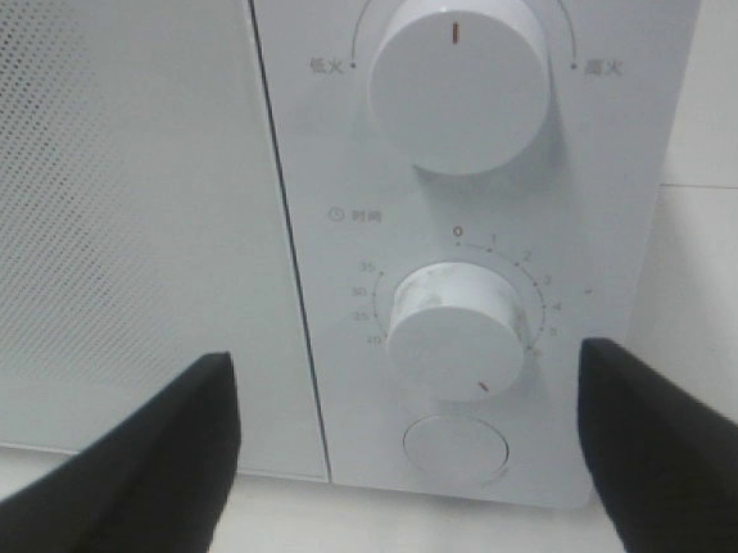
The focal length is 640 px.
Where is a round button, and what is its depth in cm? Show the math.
Location: (458, 447)
Edges: (404, 450), (507, 450)
Apparent size = 507 - 404 = 103 px
Real size ~ 3.6 cm
Distance from the camera = focal length * real size / apparent size = 640 * 3.6 / 103 = 22.4 cm
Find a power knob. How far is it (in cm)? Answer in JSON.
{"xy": [460, 76], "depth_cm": 12.6}
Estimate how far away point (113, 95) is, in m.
0.161
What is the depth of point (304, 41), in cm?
14.5
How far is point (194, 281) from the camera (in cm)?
19.5
